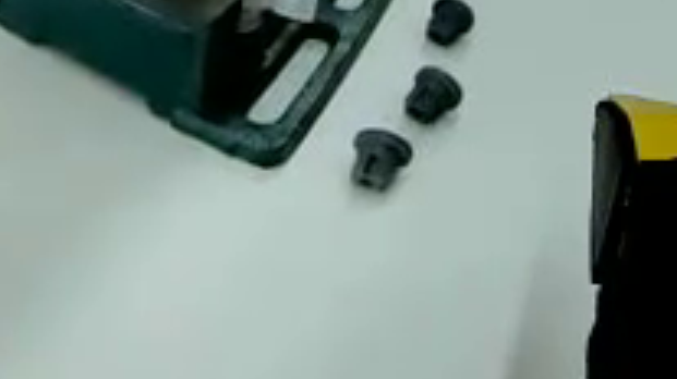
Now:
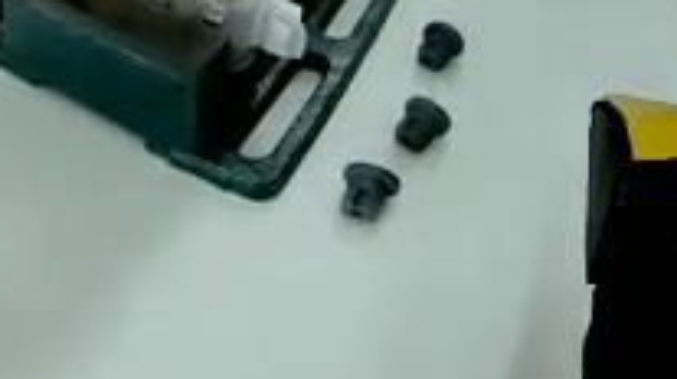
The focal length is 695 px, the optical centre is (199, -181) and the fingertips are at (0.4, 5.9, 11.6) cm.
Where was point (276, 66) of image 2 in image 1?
[285, 31]
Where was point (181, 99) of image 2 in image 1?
[190, 55]
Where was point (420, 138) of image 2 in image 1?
[430, 109]
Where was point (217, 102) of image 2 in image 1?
[225, 64]
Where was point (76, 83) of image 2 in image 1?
[79, 41]
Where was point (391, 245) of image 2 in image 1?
[399, 216]
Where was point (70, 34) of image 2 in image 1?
out of view
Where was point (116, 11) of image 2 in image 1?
out of view
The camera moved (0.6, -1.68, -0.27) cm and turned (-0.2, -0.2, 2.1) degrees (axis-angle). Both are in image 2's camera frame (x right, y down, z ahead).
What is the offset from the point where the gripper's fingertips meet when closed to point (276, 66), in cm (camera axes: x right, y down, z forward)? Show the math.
Same point in image 1: (285, 31)
Lens distortion: too large to triangulate
Estimated depth ≈ 24.3 cm
Right of the camera ≈ 2.8 cm
Down from the camera ≈ 9.1 cm
Offset = (right, down, depth) − fingertips = (2.8, 9.1, 24.3) − (0.4, 5.9, 11.6) = (2.4, 3.2, 12.7) cm
Between the fingers? no
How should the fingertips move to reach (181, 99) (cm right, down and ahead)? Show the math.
Same point in image 1: (190, 55)
Lens distortion: too large to triangulate
Estimated depth ≈ 20.0 cm
Right of the camera ≈ -0.6 cm
Down from the camera ≈ 8.6 cm
Offset = (right, down, depth) − fingertips = (-0.6, 8.6, 20.0) − (0.4, 5.9, 11.6) = (-1.0, 2.7, 8.4) cm
Between the fingers? no
